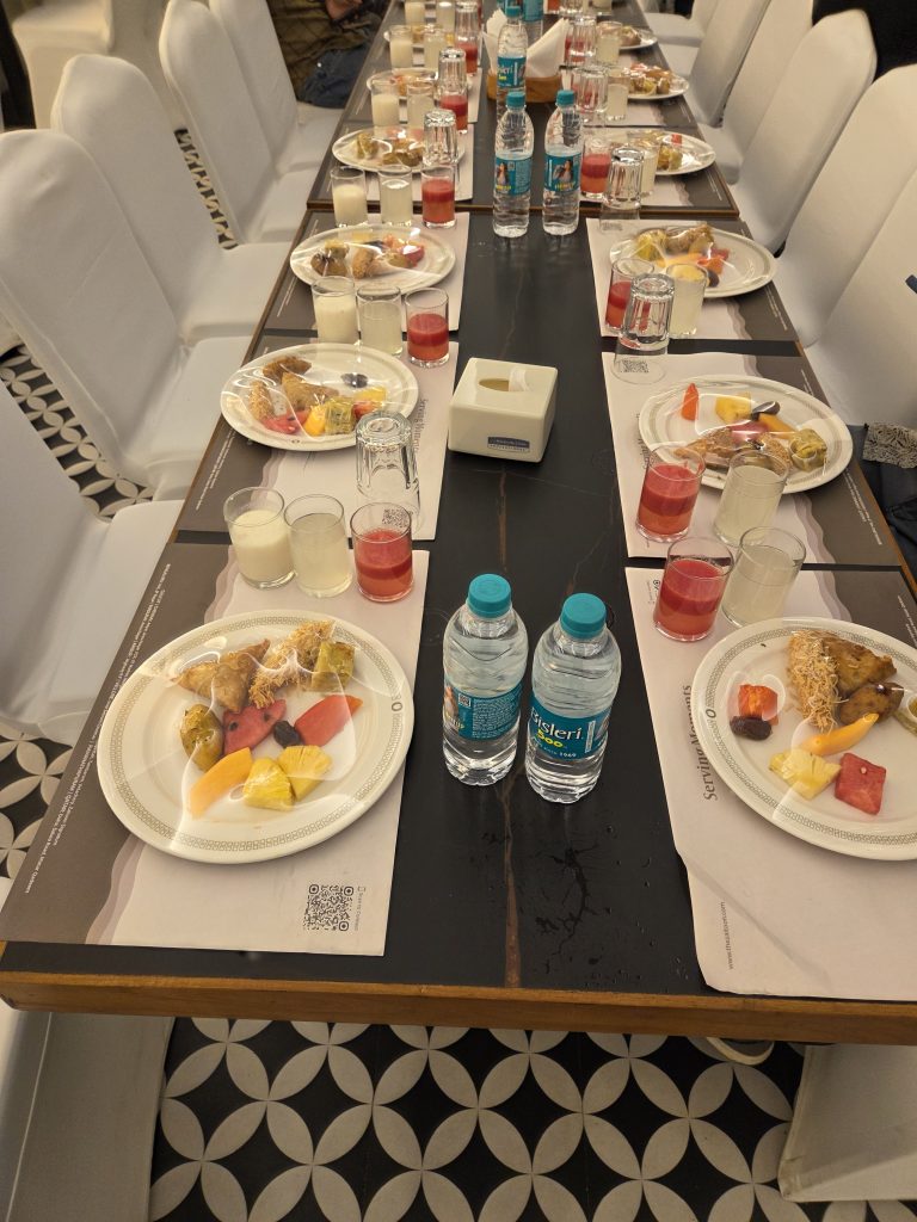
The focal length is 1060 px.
(1) If you stretched a string from the paper placemat seen at x=798, y=513 straight to the surface at x=548, y=462, how long would it be? In inches, please. No need to be exact. Tell me briefly.
Solution: Approximately 10 in.
(2) Work out how far the plastic water bottle seen at x=481, y=683 is from the camera's viewpoint. In inches, please. No need to be exact. Tell me briefly.
Solution: Roughly 33 in from the viewpoint.
(3) Tell me: the white tissue box or the white dining plate seen at x=229, y=821, which is nearer the camera? Tell me briefly.
Solution: The white dining plate is nearer the lens.
(4) Report the depth value at the surface at x=867, y=781. In inches, please. No need to be exact. Tell me briefly.
Solution: About 33 in from the camera.
